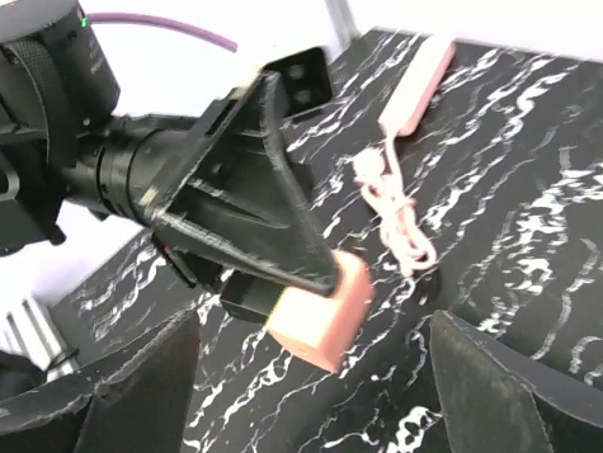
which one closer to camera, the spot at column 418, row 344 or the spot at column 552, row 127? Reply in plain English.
That's the spot at column 418, row 344.
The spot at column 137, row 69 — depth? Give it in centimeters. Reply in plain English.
76.5 cm.
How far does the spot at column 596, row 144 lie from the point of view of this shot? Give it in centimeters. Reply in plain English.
Around 55.3 cm.
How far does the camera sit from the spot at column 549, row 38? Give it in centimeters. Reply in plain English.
It's roughly 67.8 cm from the lens.
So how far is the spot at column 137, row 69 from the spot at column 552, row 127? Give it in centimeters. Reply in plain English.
Around 58.5 cm, point to point.
